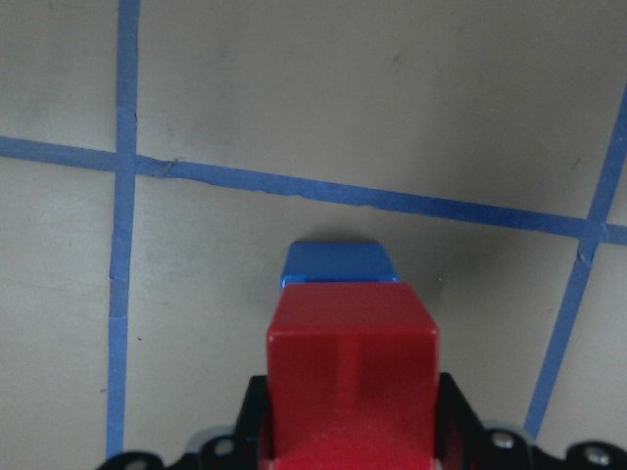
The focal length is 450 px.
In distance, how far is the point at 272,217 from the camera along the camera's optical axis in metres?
0.23

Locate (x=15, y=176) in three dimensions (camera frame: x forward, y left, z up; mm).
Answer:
(227, 153, 28)

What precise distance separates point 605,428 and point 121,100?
1.040 ft

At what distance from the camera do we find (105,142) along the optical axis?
0.22 metres

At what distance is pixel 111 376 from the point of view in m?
0.25

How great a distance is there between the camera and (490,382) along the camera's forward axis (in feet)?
0.83

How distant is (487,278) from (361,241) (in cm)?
6.9

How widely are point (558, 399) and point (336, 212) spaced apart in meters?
0.17

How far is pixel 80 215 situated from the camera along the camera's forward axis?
231 millimetres

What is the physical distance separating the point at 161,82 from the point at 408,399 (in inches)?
6.97

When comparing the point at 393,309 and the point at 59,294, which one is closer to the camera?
the point at 393,309

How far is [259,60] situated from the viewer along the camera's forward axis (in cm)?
21.1

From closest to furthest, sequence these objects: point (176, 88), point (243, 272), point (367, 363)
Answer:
point (367, 363) → point (176, 88) → point (243, 272)

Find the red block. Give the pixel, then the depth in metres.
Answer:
(352, 357), 0.130 metres

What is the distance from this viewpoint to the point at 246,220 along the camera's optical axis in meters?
0.23

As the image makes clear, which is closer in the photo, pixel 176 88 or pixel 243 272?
pixel 176 88

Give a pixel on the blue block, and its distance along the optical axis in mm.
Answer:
(338, 263), 203 mm

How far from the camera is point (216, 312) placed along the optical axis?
244 mm

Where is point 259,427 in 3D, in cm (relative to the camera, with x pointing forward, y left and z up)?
(12.2, 1.6, -5.3)
